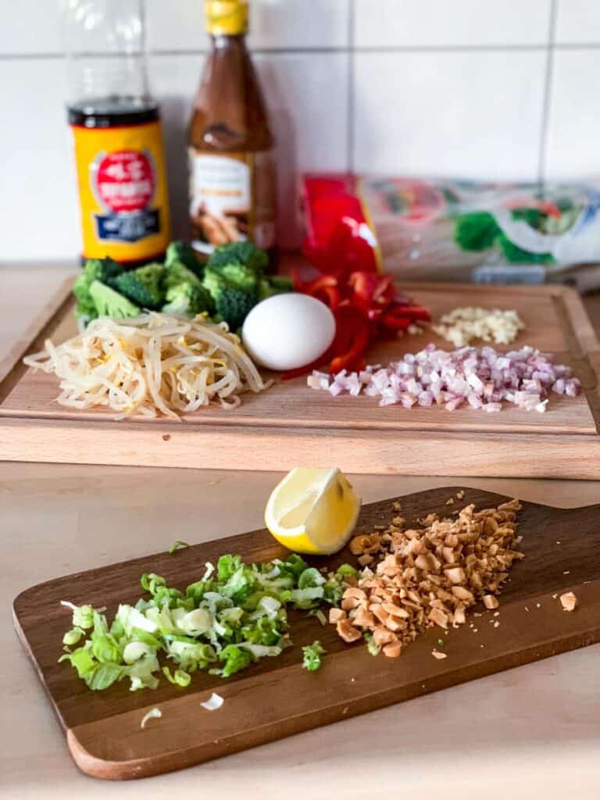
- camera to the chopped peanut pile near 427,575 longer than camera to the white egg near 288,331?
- no
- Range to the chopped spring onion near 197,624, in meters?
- 0.657 meters
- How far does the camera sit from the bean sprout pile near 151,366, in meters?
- 0.831 meters
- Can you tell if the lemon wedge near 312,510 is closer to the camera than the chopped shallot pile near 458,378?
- yes
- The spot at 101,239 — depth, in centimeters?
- 101.5 centimeters
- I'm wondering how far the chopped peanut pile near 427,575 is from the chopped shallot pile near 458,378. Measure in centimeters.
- 19.2 centimeters
